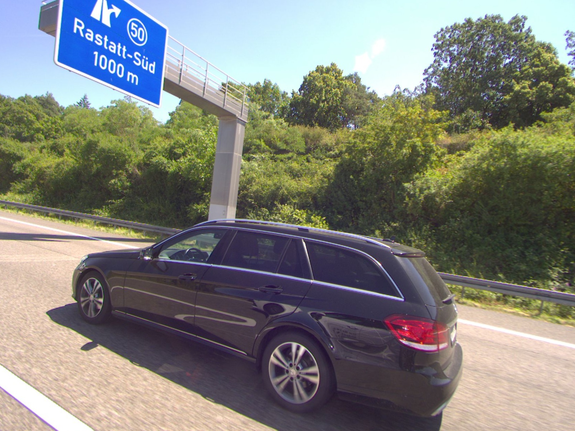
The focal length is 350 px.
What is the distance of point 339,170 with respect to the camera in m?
18.5

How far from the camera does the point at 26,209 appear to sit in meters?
29.4

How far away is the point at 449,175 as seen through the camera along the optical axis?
18859 millimetres

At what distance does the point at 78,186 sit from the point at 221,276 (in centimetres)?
3096

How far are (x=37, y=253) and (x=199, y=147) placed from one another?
12650 millimetres

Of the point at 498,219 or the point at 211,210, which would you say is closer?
the point at 498,219

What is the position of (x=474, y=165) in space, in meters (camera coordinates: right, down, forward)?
(7.94, -2.05, 15.58)

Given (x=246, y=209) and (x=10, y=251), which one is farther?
(x=246, y=209)

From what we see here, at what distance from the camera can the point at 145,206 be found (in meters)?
22.9

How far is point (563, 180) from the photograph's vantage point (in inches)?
548

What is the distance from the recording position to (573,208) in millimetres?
14771

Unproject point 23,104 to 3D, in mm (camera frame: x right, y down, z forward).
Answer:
(-49196, -19870, 64427)

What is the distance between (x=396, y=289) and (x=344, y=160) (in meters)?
17.7

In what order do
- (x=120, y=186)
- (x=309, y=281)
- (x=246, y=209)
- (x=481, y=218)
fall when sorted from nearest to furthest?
(x=309, y=281)
(x=481, y=218)
(x=246, y=209)
(x=120, y=186)

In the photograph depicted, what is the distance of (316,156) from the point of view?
24.9 m

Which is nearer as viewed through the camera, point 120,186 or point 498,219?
point 498,219

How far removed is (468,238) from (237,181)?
37.0 feet

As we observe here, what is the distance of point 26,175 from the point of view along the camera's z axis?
34966mm

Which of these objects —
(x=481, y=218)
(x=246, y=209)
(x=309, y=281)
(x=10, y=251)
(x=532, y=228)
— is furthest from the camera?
(x=246, y=209)

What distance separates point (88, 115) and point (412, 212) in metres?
50.0

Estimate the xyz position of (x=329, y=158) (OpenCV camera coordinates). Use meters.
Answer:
(2.84, -3.69, 24.45)

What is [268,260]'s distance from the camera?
493 cm

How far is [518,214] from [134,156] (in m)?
25.5
